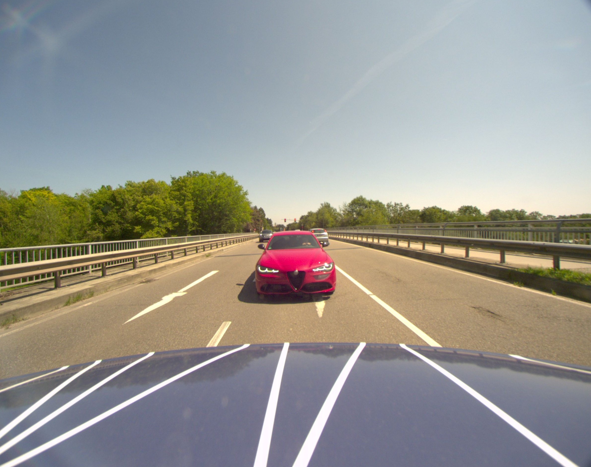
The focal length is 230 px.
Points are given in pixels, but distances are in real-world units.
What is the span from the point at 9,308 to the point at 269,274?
5306 millimetres

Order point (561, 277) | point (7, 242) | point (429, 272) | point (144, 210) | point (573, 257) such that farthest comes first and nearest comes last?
point (7, 242) > point (144, 210) > point (429, 272) > point (561, 277) > point (573, 257)

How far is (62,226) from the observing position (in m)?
36.9

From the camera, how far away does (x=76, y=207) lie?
51.2 metres

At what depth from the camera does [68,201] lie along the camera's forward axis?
2171 inches

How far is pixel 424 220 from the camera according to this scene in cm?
6352

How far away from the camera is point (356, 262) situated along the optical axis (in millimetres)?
10275

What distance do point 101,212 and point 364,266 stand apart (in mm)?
43499

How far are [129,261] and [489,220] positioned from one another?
8642 cm

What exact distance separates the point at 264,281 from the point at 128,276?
5.75 m

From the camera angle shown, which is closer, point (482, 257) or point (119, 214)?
point (482, 257)

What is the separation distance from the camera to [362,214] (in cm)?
5300

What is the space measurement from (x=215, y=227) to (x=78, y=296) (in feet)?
142

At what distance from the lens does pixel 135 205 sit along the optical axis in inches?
1407

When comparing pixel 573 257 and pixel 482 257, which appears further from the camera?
pixel 482 257

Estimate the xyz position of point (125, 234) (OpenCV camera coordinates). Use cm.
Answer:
(-2719, 19, 3492)

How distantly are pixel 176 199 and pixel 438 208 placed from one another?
63.1 m

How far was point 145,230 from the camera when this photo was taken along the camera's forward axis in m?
33.2

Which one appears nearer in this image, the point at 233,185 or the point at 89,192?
the point at 233,185

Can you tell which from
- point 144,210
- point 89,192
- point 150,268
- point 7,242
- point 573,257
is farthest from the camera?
point 89,192

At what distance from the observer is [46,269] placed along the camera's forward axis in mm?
4687

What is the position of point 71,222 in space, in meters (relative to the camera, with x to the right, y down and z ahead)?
(-35.07, -1.80, 33.83)

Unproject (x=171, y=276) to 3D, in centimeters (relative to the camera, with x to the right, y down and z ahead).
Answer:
(-479, 165, 849)
